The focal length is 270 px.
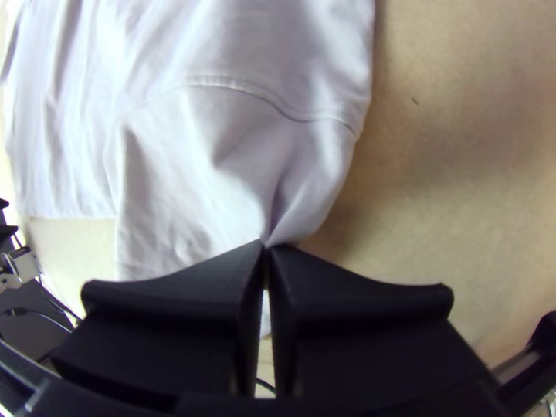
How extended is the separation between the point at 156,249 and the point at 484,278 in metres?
0.21

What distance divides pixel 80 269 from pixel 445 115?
1.301 feet

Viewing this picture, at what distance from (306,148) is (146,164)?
10.4 centimetres

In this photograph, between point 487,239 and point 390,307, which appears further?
point 487,239

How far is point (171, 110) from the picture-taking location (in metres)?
0.13

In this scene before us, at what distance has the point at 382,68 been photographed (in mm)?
99

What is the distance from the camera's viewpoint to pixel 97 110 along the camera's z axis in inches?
6.30

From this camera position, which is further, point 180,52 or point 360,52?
point 180,52

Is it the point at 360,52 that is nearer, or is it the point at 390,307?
the point at 390,307

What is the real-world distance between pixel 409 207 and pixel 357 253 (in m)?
0.04

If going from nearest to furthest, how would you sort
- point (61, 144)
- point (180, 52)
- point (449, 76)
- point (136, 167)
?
point (449, 76) < point (180, 52) < point (136, 167) < point (61, 144)

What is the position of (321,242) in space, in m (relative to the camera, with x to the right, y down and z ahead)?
(0.023, 0.019, 0.141)

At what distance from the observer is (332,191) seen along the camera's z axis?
114mm

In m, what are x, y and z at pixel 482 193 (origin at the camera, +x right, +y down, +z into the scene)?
(0.101, -0.004, 0.102)

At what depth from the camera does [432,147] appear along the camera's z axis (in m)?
0.10

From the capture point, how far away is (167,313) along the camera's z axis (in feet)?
0.12

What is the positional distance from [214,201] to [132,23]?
0.13 m

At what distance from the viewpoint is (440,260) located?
121 millimetres

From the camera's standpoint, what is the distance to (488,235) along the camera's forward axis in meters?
0.11

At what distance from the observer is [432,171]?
108mm

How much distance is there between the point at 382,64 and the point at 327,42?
0.088 feet

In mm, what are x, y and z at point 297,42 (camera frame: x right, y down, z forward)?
(10, -74, 102)

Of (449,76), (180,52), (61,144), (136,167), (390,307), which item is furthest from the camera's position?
(61,144)
